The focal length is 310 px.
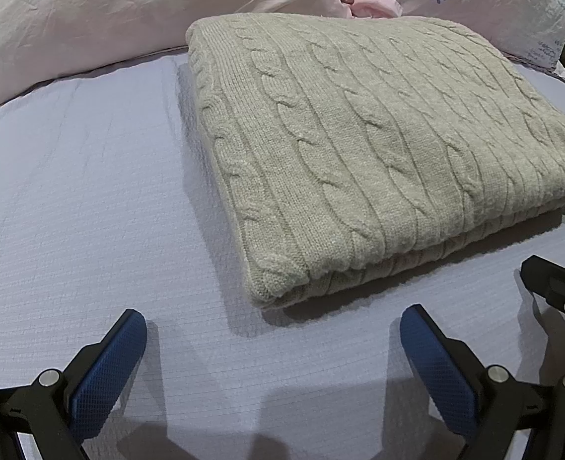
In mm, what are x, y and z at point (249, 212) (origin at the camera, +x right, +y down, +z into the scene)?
(-11, -6, 100)

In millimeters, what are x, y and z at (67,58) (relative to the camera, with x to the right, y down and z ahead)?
(-214, -172, 216)

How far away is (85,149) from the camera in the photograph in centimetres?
16.4

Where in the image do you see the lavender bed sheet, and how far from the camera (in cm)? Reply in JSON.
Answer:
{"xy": [42, 209], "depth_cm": 13.5}

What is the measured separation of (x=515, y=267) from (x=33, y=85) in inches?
17.47

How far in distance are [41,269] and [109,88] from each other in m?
0.168

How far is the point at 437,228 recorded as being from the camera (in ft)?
0.353

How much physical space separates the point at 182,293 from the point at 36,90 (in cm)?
30.2

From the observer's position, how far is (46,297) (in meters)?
0.107

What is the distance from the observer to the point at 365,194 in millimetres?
104

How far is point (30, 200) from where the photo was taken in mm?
138

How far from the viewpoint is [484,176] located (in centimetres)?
10.9

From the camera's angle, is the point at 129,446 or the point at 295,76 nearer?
the point at 129,446

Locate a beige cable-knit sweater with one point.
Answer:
(380, 139)

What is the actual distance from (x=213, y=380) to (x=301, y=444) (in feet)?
0.125

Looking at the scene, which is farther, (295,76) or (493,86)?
(493,86)

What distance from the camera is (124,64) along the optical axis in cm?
23.6

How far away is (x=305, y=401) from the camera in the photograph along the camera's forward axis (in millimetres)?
94

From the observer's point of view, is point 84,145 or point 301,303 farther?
point 84,145
